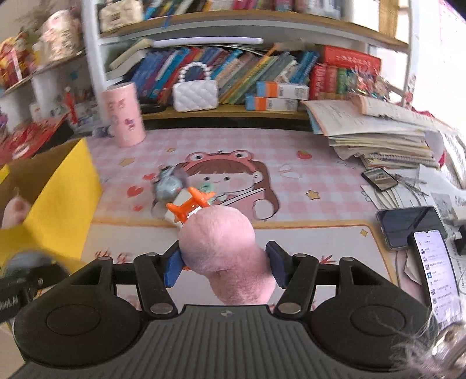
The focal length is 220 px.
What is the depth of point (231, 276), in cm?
11.1
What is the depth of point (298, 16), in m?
0.380
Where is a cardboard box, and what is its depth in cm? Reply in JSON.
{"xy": [58, 180], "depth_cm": 23.4}
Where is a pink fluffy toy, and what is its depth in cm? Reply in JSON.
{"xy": [219, 247], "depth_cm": 10.7}
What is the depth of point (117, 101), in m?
0.448
